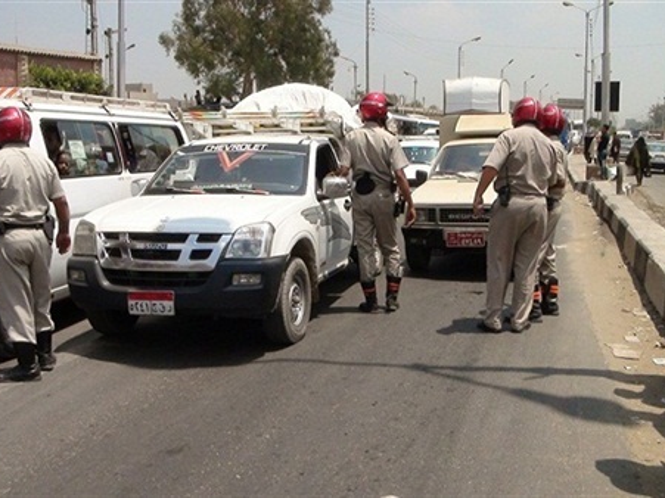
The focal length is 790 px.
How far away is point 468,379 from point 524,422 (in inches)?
34.0

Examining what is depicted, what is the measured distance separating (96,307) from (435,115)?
59975mm

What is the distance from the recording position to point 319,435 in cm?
462

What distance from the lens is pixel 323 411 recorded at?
5.00 m

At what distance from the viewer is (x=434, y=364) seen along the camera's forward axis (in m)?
5.97

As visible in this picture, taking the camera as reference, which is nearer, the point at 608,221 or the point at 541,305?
the point at 541,305

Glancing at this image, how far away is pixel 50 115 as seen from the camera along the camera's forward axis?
7.24m

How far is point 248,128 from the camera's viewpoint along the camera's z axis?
1200 centimetres

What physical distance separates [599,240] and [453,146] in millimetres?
3509

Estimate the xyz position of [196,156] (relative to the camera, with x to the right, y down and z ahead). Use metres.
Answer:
(-1.28, -0.87, 7.58)

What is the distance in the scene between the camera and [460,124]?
1425cm

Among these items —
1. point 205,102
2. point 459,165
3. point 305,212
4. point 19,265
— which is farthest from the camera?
point 205,102

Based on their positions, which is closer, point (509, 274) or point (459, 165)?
point (509, 274)

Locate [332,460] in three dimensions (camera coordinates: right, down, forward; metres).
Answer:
(0.00, 1.14, 4.27)

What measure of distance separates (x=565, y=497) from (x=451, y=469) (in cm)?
61

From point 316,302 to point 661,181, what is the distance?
90.9 ft

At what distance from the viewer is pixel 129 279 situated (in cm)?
616

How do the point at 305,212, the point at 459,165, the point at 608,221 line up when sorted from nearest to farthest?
1. the point at 305,212
2. the point at 459,165
3. the point at 608,221

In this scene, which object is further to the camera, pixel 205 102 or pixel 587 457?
pixel 205 102

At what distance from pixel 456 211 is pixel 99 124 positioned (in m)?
4.02

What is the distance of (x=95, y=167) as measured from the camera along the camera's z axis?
308 inches

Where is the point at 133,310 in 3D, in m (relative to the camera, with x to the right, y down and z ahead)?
(-1.50, 0.46, 6.06)

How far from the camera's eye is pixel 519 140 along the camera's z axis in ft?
22.2
